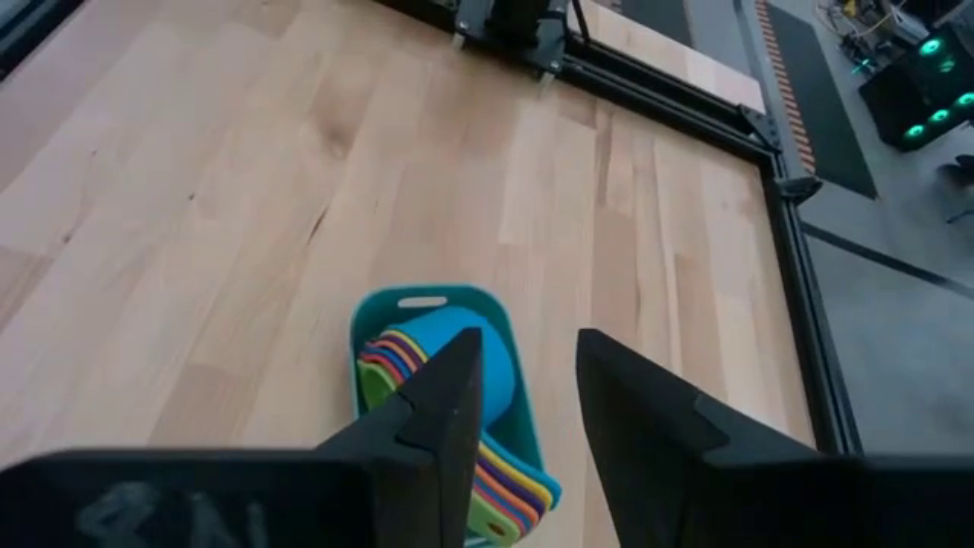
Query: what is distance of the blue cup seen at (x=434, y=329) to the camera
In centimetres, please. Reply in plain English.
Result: It's 28.9 cm away.
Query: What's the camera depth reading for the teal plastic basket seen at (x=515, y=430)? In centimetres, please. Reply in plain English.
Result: The teal plastic basket seen at (x=515, y=430) sits about 31.1 cm away.
